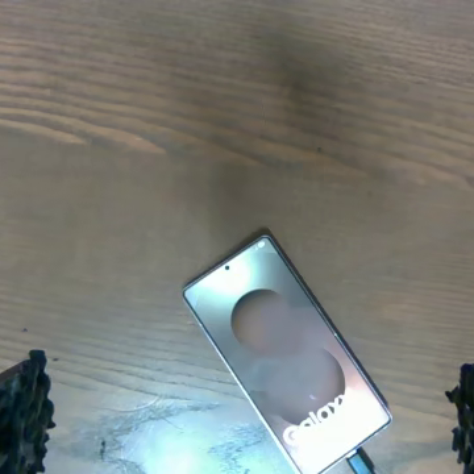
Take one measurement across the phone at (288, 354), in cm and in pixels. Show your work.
Real span ≈ 7.8 cm
Edges: (241, 386), (332, 325)
Span in pixels = √((332 − 241)² + (386 − 325)²) = 110 px
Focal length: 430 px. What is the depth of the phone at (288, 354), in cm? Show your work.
Depth = focal length × real span / span in pixels = 430 × 7.8 / 110 = 30.5 cm
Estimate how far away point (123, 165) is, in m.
0.331
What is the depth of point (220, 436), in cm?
30.6
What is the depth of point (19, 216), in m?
0.320
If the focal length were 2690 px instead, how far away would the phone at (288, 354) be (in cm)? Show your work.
Depth = focal length × real span / span in pixels = 2690 × 7.8 / 110 = 190.7 cm
